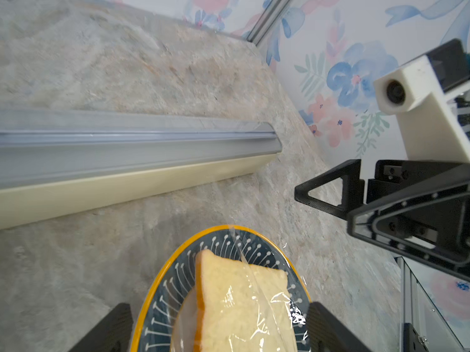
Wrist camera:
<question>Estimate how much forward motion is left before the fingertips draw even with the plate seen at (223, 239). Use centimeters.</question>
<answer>10.4</answer>
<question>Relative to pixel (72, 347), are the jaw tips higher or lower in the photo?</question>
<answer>higher</answer>
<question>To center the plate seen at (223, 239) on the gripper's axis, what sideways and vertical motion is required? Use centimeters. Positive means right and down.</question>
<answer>0.3, 4.7</answer>
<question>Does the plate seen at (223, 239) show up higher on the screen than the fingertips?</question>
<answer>yes</answer>
